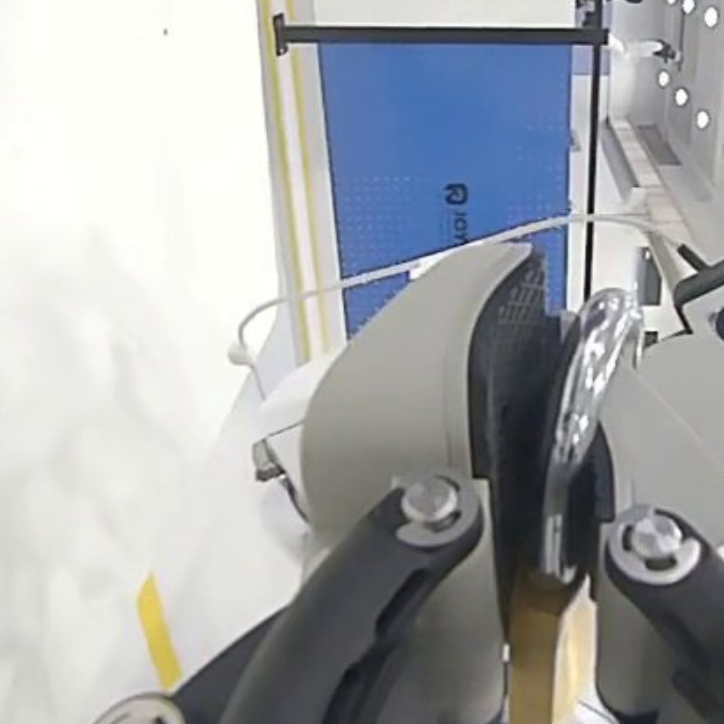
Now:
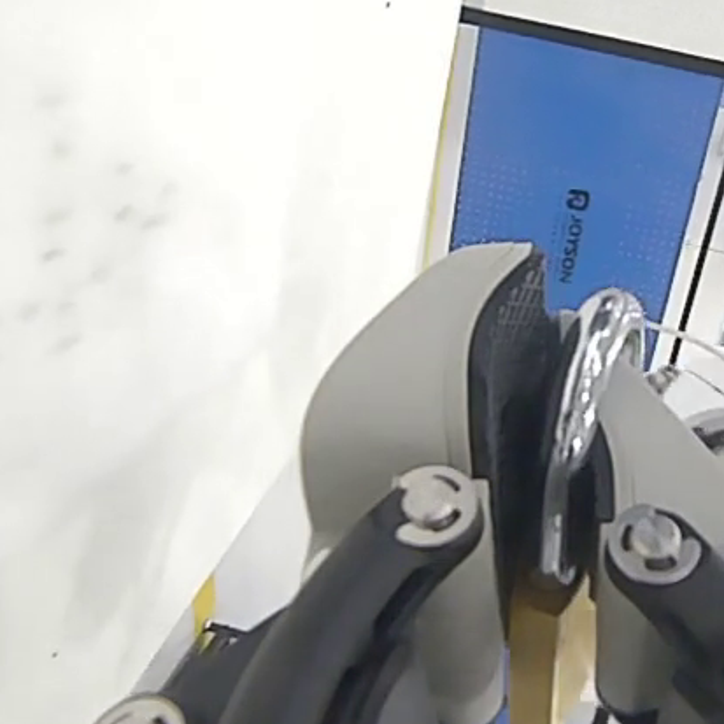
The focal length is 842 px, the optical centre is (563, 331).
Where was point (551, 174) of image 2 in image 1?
[425, 174]
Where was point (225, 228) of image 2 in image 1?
[23, 286]
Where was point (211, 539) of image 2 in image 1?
[100, 596]
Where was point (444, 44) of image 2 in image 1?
[246, 67]
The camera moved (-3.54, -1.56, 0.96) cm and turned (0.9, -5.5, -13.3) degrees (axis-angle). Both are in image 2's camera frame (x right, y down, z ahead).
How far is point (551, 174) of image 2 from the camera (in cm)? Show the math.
Match in image 1: (425, 174)
Lens distortion: small
Without the rotation = (425, 174) rotated by (-0.9, 5.5, 13.3) degrees = (544, 171)
Shift in x = 544 − 551 = -7 px, too small to triangulate
Depth ≈ 350.1 cm
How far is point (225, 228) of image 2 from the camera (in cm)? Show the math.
Match in image 1: (23, 286)
Lens distortion: too large to triangulate
Depth ≈ 31.9 cm
